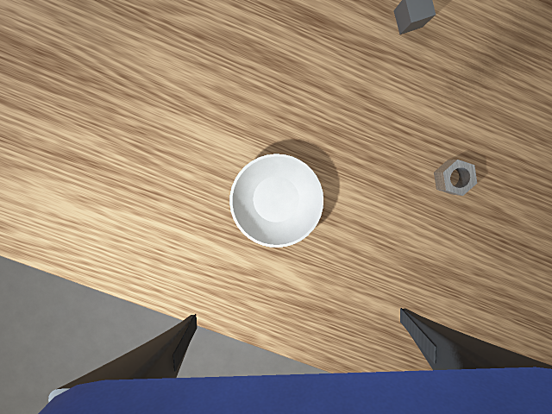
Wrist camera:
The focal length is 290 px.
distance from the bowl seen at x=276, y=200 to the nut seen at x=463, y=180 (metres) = 0.232
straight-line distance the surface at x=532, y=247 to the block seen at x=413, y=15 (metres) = 0.328
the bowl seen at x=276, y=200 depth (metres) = 0.360
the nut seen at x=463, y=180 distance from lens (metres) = 0.357
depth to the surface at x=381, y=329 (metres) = 0.388
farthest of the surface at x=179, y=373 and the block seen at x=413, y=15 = surface at x=179, y=373
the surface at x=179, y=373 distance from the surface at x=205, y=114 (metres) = 1.302
